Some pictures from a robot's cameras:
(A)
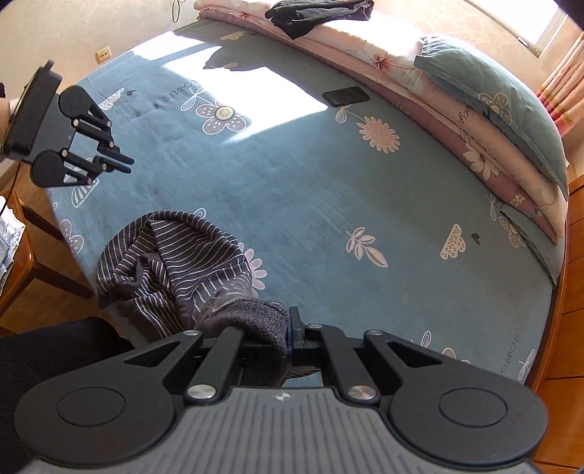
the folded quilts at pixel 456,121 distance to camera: 27.1 inches
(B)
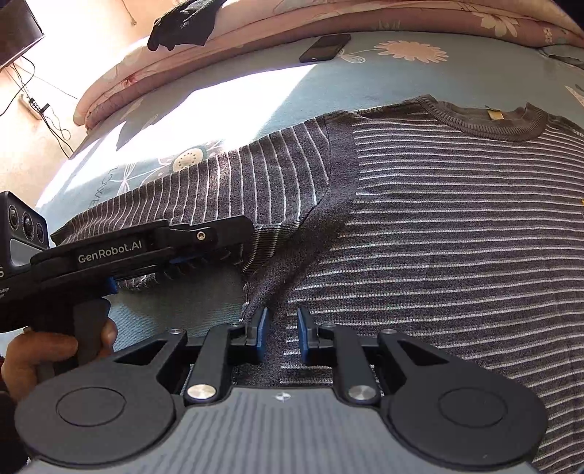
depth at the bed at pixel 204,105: 17.8 inches
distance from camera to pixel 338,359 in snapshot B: 2.7 inches
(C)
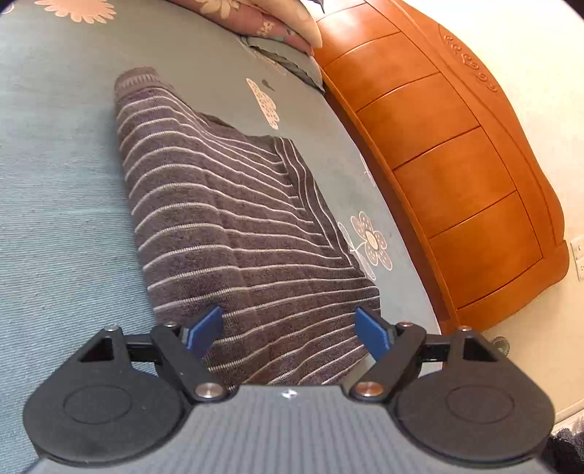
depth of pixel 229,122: 12.8 inches
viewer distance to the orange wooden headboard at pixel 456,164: 29.4 inches
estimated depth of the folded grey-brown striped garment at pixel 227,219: 7.9 inches
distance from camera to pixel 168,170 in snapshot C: 6.5 inches
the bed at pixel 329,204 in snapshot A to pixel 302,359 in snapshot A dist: 22.9 inches
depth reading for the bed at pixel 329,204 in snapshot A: 25.5 inches
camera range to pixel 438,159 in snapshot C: 30.3 inches
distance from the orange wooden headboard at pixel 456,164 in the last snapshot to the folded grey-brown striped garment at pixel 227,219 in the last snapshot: 33.4 inches
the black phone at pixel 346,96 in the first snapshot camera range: 31.7 inches
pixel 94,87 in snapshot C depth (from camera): 6.7 inches
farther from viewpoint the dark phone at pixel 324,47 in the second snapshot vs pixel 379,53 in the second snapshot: The dark phone at pixel 324,47 in the second snapshot
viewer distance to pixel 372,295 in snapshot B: 7.2 inches
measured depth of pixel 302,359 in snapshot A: 3.8 inches
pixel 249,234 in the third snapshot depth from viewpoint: 8.6 inches
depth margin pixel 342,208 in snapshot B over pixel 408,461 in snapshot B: 7.2 inches
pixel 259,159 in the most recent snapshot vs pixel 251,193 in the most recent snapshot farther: Pixel 259,159 in the most recent snapshot
